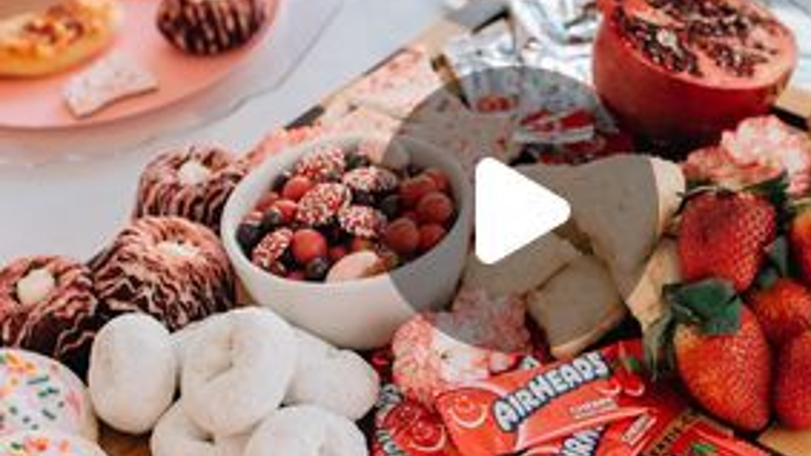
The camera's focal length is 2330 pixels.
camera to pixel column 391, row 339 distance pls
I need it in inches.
39.3 inches
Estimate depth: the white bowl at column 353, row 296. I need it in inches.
38.4 inches
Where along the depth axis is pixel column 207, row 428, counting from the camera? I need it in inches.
36.9 inches
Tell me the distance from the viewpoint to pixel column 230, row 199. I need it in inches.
40.3 inches
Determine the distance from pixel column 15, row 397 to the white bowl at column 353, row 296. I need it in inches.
5.7 inches
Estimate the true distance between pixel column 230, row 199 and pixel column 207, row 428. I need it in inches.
5.0 inches
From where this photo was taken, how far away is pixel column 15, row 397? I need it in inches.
36.9 inches
